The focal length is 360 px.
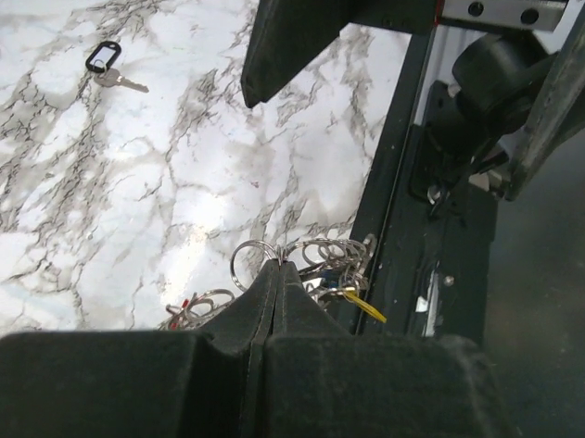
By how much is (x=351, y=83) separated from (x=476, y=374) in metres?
0.473

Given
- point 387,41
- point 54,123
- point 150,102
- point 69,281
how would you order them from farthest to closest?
1. point 387,41
2. point 150,102
3. point 54,123
4. point 69,281

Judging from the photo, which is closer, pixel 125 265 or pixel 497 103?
pixel 125 265

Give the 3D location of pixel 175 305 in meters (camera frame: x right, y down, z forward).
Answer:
(-0.097, 0.072, 0.300)

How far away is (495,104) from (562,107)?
28.8 cm

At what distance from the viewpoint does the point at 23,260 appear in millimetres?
286

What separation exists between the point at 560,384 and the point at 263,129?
1.322 feet

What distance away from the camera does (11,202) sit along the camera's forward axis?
302 millimetres

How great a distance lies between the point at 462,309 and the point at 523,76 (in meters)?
0.225

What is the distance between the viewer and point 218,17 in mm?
453

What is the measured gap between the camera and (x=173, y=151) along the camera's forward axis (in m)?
0.360

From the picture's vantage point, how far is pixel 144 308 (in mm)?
293

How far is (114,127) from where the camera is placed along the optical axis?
35.5 cm

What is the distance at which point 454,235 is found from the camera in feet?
1.310

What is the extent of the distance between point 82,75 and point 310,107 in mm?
241

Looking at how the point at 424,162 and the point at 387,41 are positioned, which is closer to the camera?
the point at 424,162

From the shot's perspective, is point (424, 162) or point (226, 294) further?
point (424, 162)

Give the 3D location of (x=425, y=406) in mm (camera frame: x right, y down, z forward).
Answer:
(11, 16, 29)

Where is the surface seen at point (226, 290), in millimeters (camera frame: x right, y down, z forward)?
(-57, 62, 316)

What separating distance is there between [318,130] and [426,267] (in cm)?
19.2

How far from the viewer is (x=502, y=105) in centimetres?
33.2

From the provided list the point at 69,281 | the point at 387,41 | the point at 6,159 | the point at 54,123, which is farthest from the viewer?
the point at 387,41

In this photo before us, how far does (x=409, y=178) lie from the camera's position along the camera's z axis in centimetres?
42.3
